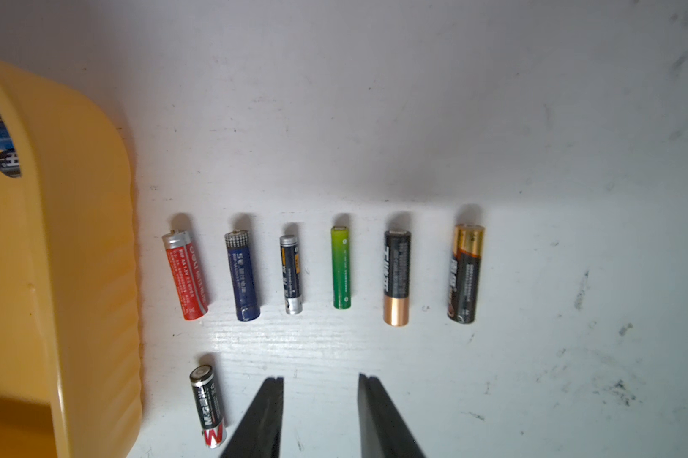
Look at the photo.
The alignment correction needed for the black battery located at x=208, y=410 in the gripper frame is 6.7 centimetres left and 8.2 centimetres down.
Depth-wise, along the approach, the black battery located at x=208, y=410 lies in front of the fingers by 4.6 centimetres.
